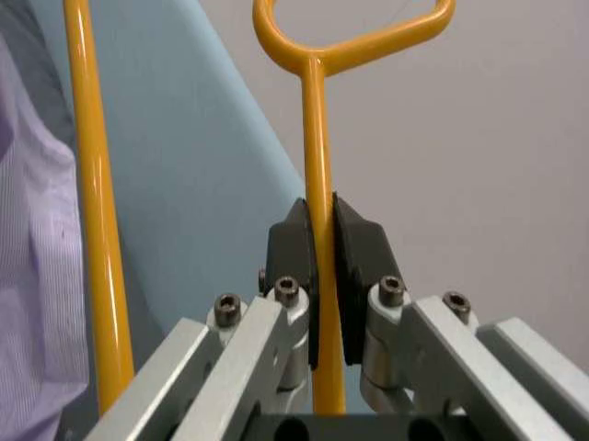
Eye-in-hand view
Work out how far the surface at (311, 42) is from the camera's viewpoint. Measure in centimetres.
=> ~74.0 centimetres
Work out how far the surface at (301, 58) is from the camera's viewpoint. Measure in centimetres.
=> ~15.5 centimetres
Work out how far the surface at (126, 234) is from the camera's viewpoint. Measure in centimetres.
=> ~69.6 centimetres
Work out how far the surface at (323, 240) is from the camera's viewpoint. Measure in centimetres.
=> ~12.6 centimetres
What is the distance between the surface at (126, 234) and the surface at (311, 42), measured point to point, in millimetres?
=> ~565 millimetres
